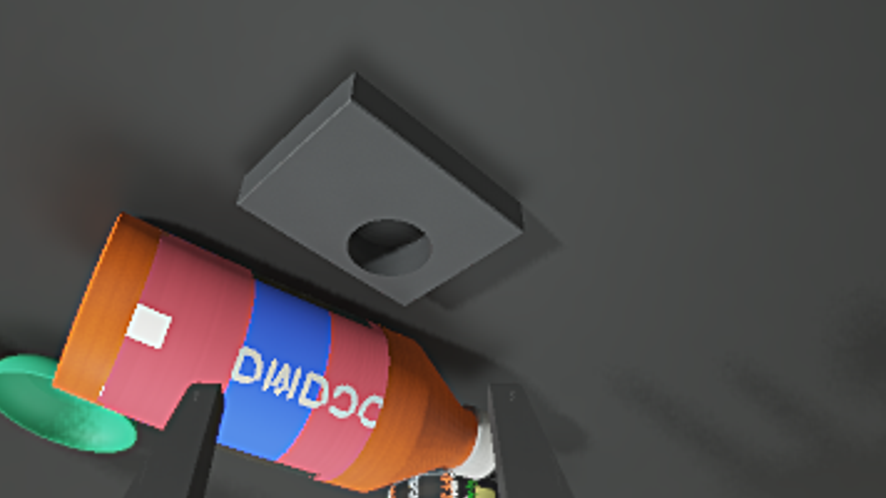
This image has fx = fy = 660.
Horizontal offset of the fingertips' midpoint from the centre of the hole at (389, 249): 5 centimetres
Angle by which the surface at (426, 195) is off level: 0 degrees
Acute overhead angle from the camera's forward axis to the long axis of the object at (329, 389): 52 degrees
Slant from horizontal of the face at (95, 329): 45 degrees
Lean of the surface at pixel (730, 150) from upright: 90 degrees
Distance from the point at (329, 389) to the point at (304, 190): 7 centimetres
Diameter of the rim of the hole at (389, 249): 3 centimetres
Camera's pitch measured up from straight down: 48 degrees
